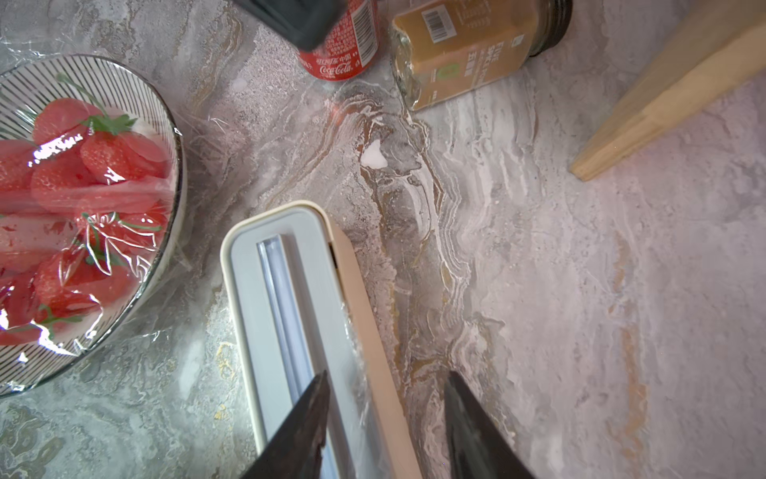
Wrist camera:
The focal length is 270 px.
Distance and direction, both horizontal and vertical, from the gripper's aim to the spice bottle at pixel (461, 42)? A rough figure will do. right: 43 millimeters, up: 111 millimeters
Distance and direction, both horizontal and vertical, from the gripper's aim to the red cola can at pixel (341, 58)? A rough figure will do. left: 30 millimeters, up: 106 millimeters
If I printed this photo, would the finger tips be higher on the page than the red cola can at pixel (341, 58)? no
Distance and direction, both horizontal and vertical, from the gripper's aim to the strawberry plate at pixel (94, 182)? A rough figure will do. left: 176 millimeters, up: 42 millimeters
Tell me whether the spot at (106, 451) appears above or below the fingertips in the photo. below
